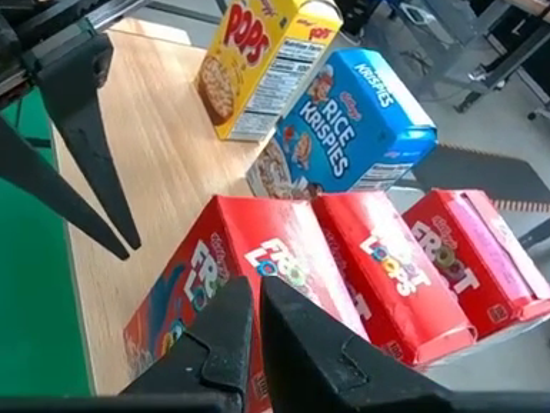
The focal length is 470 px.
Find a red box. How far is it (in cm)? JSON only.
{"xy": [497, 282], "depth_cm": 20.9}
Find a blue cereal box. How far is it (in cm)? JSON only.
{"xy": [355, 136], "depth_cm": 27.1}
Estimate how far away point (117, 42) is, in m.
0.394
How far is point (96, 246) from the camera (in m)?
0.271
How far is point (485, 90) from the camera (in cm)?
326.4
